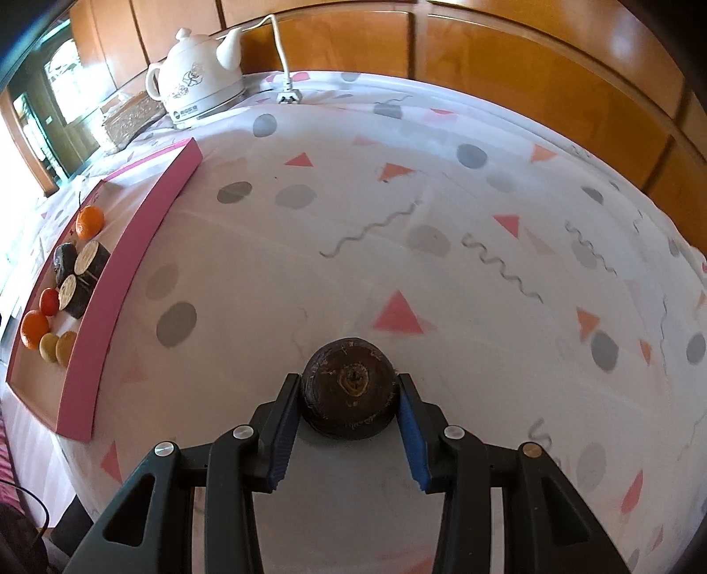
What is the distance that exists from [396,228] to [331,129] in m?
0.151

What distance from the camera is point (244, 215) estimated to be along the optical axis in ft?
0.601

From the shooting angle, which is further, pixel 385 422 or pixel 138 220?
pixel 138 220

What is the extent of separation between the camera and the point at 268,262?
161 millimetres

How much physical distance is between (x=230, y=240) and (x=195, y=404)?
110 millimetres

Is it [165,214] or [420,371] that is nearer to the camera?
[420,371]

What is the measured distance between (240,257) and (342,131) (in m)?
0.172

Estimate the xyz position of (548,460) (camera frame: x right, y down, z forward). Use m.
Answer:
(0.059, 0.045, 0.054)

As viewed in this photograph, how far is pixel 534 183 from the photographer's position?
19.1cm

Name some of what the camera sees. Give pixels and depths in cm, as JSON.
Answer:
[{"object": "patterned cloth", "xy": [442, 247], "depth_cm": 16.5}, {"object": "dark brown round fruit", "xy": [348, 393], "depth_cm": 10.2}, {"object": "pink tray", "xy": [133, 265], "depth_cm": 15.8}]

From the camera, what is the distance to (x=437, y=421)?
0.080 m

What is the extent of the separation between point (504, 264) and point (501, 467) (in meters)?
0.137

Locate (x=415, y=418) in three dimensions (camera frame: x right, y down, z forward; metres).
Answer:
(0.022, 0.036, 0.082)

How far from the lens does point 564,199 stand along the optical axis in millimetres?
181

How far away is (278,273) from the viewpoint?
157 millimetres

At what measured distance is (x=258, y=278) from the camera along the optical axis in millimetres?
156

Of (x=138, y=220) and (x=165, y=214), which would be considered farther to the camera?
(x=165, y=214)

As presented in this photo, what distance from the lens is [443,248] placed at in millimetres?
165
